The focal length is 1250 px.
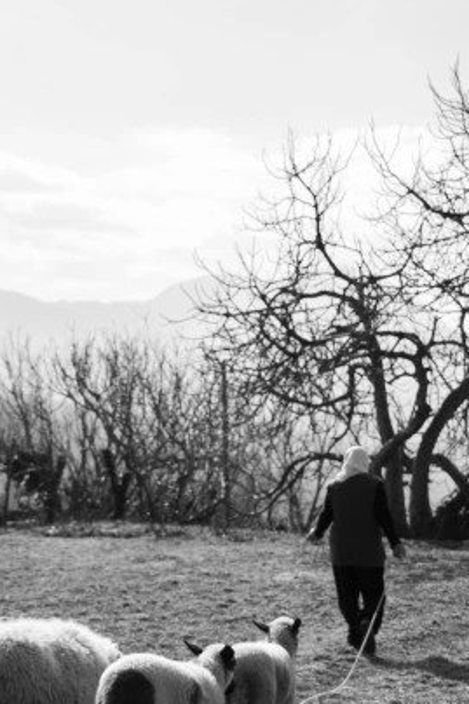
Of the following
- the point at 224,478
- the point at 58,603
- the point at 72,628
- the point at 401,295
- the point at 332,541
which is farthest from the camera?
the point at 224,478

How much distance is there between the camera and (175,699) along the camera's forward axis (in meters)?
7.51

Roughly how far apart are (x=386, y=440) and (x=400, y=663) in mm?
12852

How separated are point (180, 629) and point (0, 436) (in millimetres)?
42170

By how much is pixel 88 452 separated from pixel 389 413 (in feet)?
79.3

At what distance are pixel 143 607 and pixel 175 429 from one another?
19.1 metres

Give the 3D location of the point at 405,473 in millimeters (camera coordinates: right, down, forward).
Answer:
(3668, 2605, 26788)

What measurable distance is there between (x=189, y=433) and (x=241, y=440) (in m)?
2.91

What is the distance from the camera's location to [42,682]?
785 centimetres

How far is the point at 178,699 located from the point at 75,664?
102 centimetres

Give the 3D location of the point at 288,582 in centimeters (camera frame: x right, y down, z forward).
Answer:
(78, 332, 1795)

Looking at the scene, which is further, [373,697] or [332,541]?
[332,541]

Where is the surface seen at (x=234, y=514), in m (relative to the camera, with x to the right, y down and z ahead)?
(0.00, 4.22, 32.36)

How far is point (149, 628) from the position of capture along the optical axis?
14.3 meters

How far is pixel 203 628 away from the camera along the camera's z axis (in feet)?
46.6

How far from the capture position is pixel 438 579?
732 inches

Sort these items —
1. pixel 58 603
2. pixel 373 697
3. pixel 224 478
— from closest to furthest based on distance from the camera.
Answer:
pixel 373 697 → pixel 58 603 → pixel 224 478

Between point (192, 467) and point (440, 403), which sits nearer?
point (440, 403)

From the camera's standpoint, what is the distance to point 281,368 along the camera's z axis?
22.7 meters

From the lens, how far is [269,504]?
23498 millimetres

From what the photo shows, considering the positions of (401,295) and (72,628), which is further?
(401,295)

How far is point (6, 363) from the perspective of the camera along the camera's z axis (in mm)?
50514

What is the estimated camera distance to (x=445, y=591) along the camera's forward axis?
17.4m
